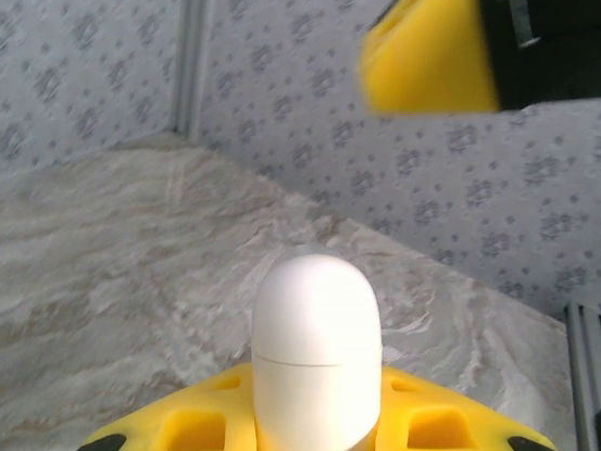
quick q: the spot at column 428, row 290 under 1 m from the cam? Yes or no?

yes

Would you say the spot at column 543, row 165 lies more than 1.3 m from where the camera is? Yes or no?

no

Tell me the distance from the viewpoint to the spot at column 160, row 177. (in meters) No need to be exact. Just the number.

0.62

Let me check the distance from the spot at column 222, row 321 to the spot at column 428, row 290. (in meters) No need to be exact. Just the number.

0.28

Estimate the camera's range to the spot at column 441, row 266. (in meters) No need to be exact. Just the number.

0.62

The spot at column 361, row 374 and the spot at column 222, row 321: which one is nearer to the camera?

spot at column 361, row 374

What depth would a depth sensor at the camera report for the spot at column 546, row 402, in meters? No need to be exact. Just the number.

0.45

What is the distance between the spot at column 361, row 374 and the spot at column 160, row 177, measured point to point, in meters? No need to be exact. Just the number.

0.60

